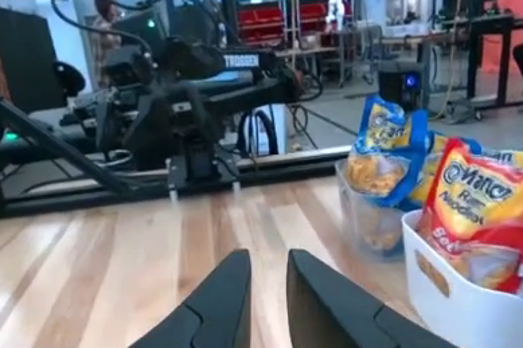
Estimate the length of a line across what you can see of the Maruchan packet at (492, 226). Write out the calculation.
Actual size ~ 8.2 cm
Endpoints: (474, 283), (512, 167)
Size in the image = sqrt((512 - 474)**2 + (283 - 167)**2) = 122 px
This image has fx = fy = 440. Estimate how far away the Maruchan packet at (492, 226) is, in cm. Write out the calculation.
Depth = focal length * actual size / size in the image = 440 * 8.2 / 122 = 29.6 cm
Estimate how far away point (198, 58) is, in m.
0.666
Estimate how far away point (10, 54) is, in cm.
247.0
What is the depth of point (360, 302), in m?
0.075
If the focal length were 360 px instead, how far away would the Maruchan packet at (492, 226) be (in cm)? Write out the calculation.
Depth = focal length * actual size / size in the image = 360 * 8.2 / 122 = 24.2 cm
